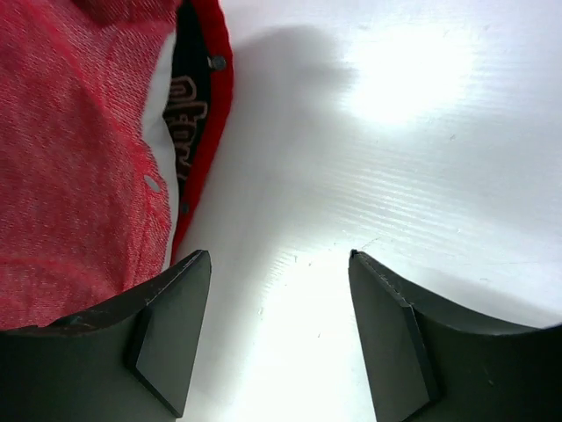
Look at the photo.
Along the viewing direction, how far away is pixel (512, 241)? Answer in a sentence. The distance from the camera to pixel (512, 241) is 17.0 centimeters.
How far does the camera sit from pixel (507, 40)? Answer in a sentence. The distance between the lens and pixel (507, 40) is 16.4 centimeters.
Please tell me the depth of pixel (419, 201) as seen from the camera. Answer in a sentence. Measured from the camera, pixel (419, 201) is 19.5 centimeters away.
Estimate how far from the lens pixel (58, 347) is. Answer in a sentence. Pixel (58, 347) has a depth from the camera of 5.1 centimeters.
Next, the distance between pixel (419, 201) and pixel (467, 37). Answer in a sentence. The Euclidean distance from pixel (419, 201) to pixel (467, 37) measures 8.7 centimeters.
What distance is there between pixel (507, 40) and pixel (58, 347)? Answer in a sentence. From pixel (507, 40) to pixel (58, 347) it is 20.8 centimeters.
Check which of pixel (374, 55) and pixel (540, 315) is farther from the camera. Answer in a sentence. Of pixel (374, 55) and pixel (540, 315), the more distant from the viewpoint is pixel (374, 55).
